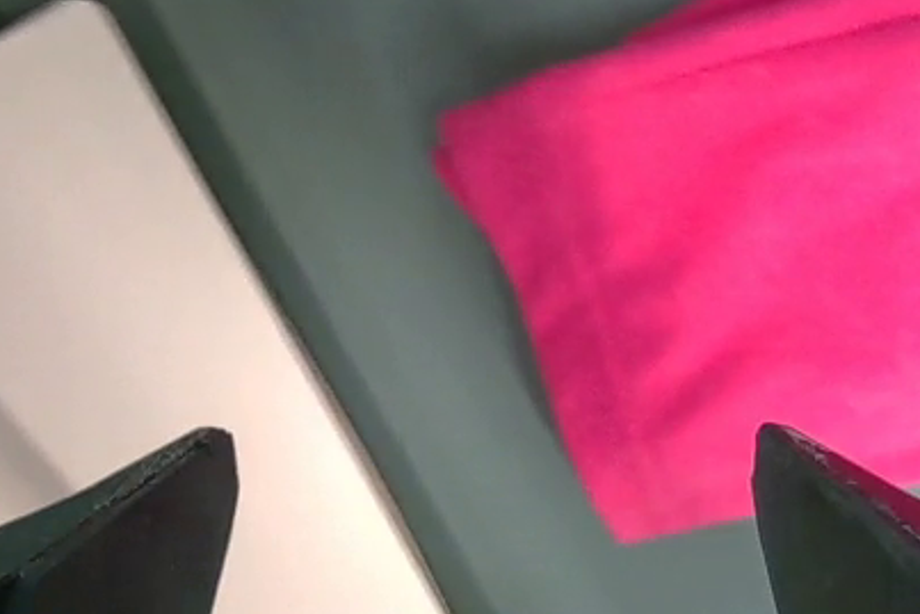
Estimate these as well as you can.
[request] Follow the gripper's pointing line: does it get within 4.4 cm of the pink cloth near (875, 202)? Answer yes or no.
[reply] no
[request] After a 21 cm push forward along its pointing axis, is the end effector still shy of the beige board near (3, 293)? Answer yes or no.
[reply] no
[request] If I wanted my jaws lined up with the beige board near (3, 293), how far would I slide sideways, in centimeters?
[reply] left 13.5 cm
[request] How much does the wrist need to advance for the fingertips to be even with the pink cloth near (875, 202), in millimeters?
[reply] approximately 82 mm
